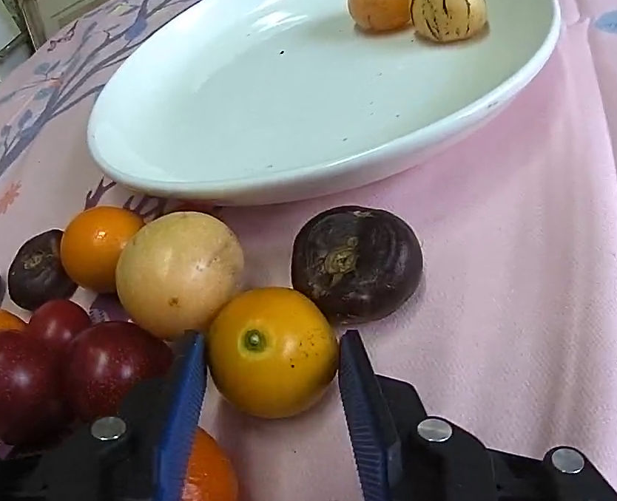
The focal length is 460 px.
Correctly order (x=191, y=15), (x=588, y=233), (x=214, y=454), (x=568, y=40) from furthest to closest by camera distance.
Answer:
(x=191, y=15) → (x=568, y=40) → (x=588, y=233) → (x=214, y=454)

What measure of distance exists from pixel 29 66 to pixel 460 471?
2.215 feet

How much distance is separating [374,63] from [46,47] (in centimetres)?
58.0

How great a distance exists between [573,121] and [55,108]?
0.397 m

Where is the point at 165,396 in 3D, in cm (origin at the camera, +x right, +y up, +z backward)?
(-3.0, -3.1, -8.9)

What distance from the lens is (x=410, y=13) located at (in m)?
0.209

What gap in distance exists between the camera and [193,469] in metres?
0.098

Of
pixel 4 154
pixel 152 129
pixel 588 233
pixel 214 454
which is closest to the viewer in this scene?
pixel 214 454

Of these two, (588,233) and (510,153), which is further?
(510,153)

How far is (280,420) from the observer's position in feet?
0.426

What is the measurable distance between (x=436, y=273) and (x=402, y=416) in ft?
0.220

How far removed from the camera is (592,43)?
0.601 ft

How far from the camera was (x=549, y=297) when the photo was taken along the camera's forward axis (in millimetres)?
124

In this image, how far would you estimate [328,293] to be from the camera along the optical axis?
13.0cm

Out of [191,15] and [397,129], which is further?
[191,15]

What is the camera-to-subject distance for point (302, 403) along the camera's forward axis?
11.5 cm

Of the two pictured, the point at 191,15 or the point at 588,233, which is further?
the point at 191,15

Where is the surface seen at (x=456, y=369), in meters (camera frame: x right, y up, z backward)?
(0.042, -0.034, -0.122)

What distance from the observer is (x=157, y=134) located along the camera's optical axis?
9.30 inches

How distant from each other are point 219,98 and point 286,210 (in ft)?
0.343

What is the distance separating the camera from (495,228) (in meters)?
0.146

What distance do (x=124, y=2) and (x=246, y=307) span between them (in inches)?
22.15

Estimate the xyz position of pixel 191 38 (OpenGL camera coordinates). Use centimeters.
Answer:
(-8.1, 14.9, -28.9)
